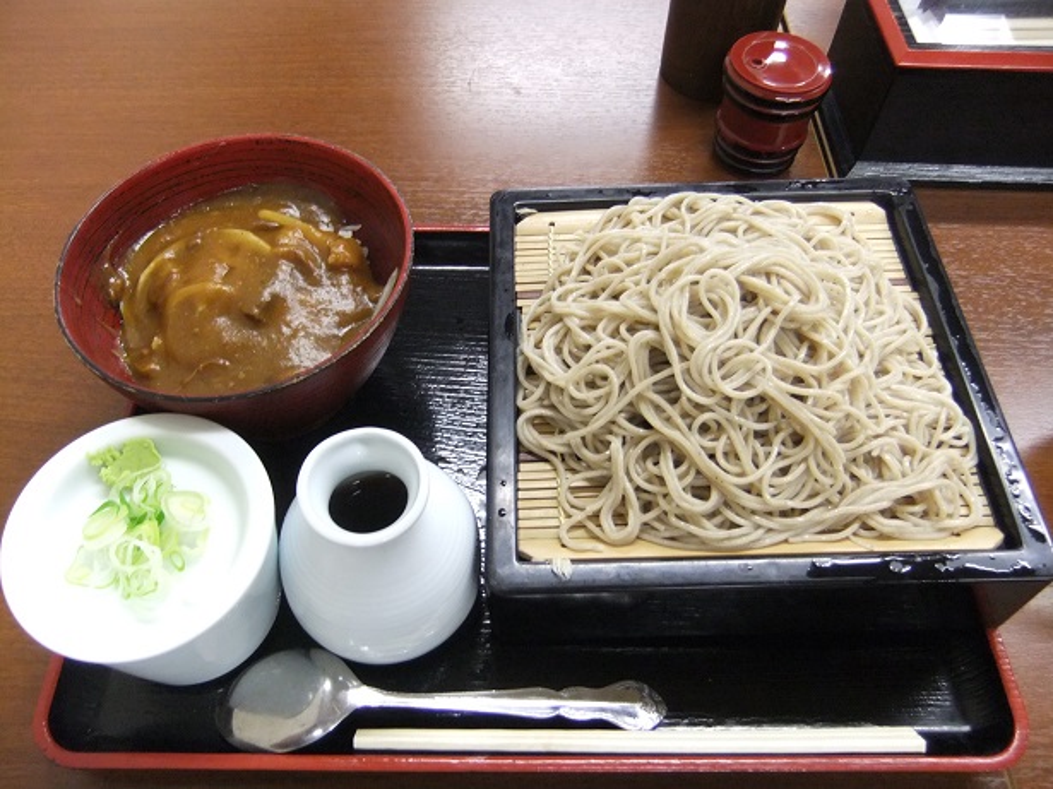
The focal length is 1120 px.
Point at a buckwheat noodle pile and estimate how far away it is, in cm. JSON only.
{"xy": [740, 385], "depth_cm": 40.2}
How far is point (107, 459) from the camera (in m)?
0.381
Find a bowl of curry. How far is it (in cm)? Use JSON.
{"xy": [240, 283], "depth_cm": 41.3}
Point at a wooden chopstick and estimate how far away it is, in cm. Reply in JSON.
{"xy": [658, 741], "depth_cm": 36.4}
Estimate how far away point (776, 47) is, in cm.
50.7
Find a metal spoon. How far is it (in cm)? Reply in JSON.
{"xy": [336, 694], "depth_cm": 38.1}
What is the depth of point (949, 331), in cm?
42.7
